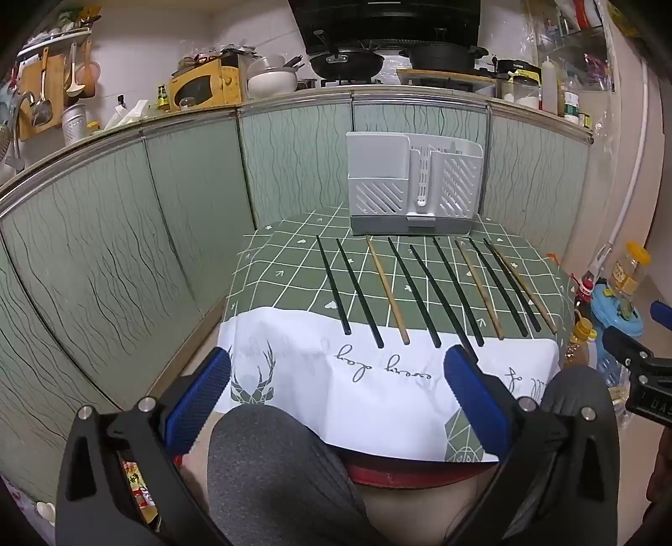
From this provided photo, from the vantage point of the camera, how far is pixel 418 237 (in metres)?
0.461

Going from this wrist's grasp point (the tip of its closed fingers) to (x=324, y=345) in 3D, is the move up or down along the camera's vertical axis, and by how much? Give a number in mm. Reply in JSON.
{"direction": "down", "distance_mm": 35}

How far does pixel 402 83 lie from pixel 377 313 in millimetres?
1121

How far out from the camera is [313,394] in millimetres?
246

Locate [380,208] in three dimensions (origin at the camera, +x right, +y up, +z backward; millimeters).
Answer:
(79, 127, -445)

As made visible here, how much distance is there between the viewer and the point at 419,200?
0.433 meters

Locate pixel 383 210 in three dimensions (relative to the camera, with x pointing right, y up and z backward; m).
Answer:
(0.085, 0.125, -0.448)

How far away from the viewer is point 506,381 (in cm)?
21.1

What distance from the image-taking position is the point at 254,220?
3.546 feet

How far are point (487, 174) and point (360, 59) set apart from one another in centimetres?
66.7

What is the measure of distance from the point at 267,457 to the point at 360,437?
87 mm

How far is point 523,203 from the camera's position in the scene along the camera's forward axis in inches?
27.78

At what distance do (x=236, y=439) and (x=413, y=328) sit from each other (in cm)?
22.8

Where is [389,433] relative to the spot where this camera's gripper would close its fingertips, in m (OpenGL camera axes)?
(0.049, -0.104, -0.070)

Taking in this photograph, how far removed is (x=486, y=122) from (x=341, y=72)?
1.987 ft

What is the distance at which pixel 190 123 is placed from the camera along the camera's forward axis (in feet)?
2.006

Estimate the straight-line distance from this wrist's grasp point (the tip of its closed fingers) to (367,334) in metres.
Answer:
0.163

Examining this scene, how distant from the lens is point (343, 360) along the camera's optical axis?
25.3 centimetres

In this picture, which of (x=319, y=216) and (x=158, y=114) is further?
(x=158, y=114)

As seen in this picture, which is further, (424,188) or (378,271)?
(424,188)

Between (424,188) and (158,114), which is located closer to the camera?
(424,188)

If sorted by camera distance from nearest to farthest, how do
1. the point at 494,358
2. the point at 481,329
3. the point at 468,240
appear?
1. the point at 494,358
2. the point at 481,329
3. the point at 468,240

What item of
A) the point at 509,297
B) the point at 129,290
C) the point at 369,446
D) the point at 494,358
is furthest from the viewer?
the point at 129,290

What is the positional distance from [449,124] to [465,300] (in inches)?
25.56

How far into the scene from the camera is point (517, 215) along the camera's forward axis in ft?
2.421

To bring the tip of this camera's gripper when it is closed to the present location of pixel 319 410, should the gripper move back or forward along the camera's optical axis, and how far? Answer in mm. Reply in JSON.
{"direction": "forward", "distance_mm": 103}

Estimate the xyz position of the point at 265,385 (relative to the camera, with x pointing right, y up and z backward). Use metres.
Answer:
(-0.092, -0.139, -0.311)
